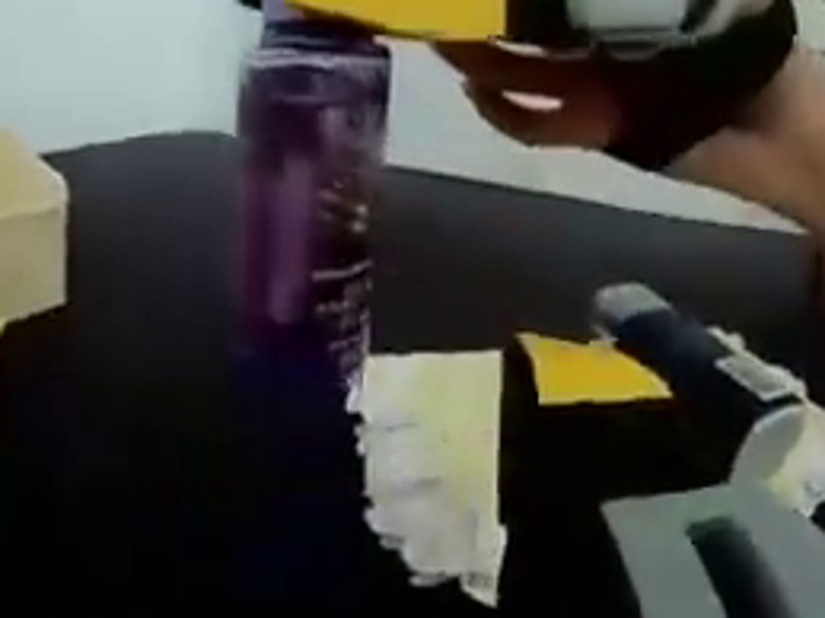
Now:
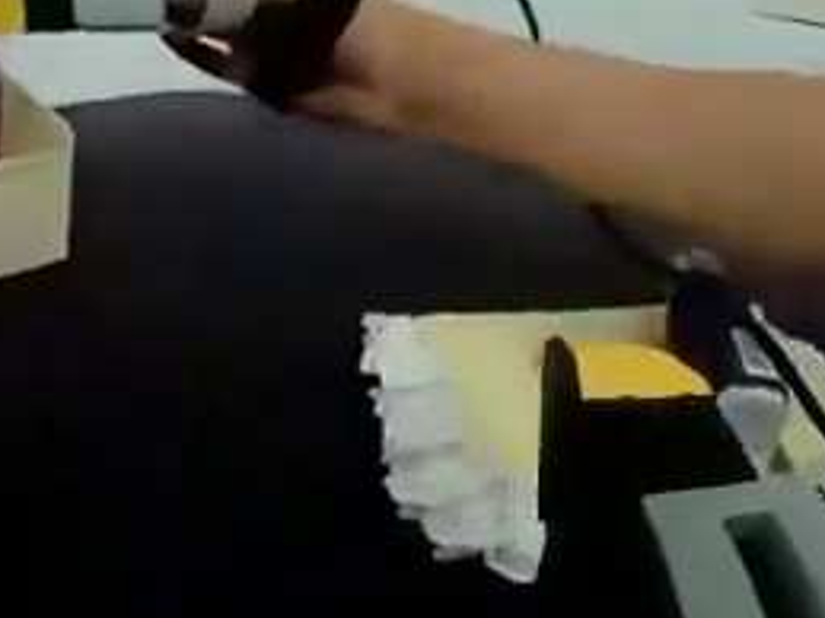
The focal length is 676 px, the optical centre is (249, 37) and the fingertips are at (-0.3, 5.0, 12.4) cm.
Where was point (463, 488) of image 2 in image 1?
[441, 521]
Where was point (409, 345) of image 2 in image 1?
[392, 384]
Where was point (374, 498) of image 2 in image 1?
[357, 530]
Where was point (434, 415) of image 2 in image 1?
[414, 452]
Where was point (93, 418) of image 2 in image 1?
[91, 453]
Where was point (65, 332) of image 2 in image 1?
[64, 373]
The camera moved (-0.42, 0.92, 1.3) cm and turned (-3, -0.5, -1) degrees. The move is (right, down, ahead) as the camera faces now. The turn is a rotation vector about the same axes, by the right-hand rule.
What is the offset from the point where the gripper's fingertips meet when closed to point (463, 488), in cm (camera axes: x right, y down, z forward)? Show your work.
Match in image 1: (441, 521)
Lens distortion: too large to triangulate
Estimated depth ≈ 14.4 cm
Right of the camera ≈ 5.7 cm
Down from the camera ≈ 12.0 cm
Offset = (right, down, depth) - fingertips = (5.7, 12.0, 14.4) - (-0.3, 5.0, 12.4) = (6.0, 7.0, 2.0) cm
Is that point where the fingertips would close? no
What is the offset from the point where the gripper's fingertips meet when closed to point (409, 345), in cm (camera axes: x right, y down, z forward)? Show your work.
Match in image 1: (392, 384)
Lens distortion: large, but it has little effect on this depth
Corrected for the turn = (392, 384) rotated by (3, 0.5, 1) degrees = (389, 343)
Shift in x = 389 - 409 = -20 px
Pixels from centre = 389 - 249 = 140 px
Depth = (focal length · move right - pixels from centre · move ahead) / shift = (676 · (-0.42) - 140 · 1.3) / (-20) = (-283.92 - 182) / (-20) = -465.92 / (-20) = 23.3 cm
Right of the camera ≈ 6.1 cm
Down from the camera ≈ 11.7 cm
Offset = (right, down, depth) - fingertips = (6.1, 11.7, 23.3) - (-0.3, 5.0, 12.4) = (6.4, 6.7, 10.9) cm
Is that point where the fingertips would close? no
